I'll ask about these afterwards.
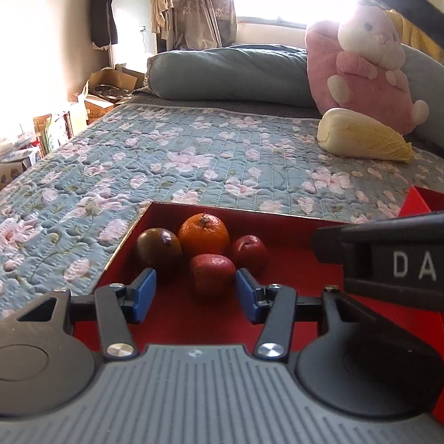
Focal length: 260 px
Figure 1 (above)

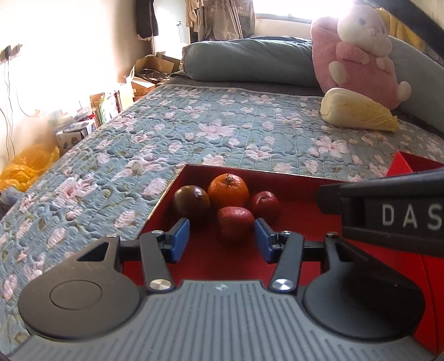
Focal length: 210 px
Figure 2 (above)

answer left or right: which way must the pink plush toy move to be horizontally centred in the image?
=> left
